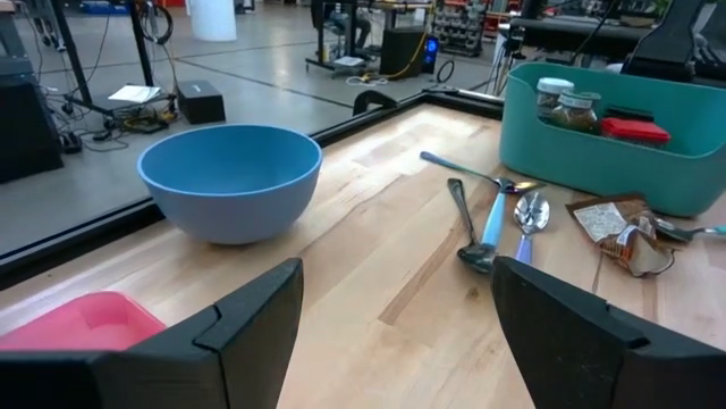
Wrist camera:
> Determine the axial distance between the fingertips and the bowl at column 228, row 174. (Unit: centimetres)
27.1
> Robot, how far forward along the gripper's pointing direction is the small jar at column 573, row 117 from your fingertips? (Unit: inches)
14.0
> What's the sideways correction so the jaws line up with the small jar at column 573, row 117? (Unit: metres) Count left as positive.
-0.239
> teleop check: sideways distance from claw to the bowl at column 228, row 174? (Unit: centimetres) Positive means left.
15.4
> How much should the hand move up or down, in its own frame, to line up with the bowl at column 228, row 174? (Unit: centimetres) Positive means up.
-4.1
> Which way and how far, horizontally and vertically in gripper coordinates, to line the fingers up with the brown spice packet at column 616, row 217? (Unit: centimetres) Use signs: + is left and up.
[-24.6, -8.2]
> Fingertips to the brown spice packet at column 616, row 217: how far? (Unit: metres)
0.363
